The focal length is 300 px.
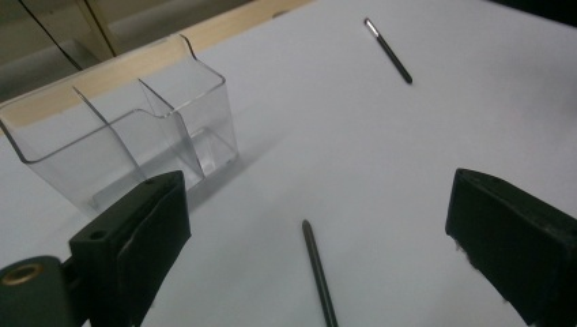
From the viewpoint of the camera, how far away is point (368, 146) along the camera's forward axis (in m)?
0.29

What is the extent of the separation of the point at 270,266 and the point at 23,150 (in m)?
0.17

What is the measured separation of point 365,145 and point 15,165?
0.34m

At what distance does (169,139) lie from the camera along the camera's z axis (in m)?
0.21

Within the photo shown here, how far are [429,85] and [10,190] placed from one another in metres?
0.44

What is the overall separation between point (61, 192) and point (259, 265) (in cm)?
13.6

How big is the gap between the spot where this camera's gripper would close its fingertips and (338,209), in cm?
14.4

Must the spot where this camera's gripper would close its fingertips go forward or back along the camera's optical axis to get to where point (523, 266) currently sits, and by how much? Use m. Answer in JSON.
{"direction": "back", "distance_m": 0.046}

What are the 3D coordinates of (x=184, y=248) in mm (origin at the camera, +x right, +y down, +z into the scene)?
(-81, 66, 228)

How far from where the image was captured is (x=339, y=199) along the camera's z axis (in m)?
0.26

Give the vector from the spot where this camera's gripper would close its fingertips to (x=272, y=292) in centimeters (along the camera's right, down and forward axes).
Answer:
(-2.1, 8.4, 9.6)

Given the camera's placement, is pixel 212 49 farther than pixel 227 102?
Yes

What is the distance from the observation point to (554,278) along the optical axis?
0.06 metres

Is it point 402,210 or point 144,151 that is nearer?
point 144,151

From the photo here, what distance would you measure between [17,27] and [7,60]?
0.411 ft

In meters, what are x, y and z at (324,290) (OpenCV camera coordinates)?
(0.025, 0.090, 0.207)

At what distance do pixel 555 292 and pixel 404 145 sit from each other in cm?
24.4

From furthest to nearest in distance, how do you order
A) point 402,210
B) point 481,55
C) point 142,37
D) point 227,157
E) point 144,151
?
point 142,37 > point 481,55 > point 227,157 > point 402,210 > point 144,151

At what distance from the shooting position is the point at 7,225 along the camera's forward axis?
23.9cm

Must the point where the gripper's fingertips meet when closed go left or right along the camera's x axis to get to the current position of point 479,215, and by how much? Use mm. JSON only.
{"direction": "right", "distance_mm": 42}

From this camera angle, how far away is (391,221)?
0.24 m

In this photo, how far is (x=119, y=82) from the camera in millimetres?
218

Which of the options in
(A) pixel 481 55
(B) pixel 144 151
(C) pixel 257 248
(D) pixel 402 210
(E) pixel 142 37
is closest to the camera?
(B) pixel 144 151

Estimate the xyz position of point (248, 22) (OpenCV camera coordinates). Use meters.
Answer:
(-0.067, -0.230, 0.479)

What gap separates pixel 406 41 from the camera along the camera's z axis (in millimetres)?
408

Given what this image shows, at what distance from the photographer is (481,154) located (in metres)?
0.29

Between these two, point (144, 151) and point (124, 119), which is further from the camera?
point (144, 151)
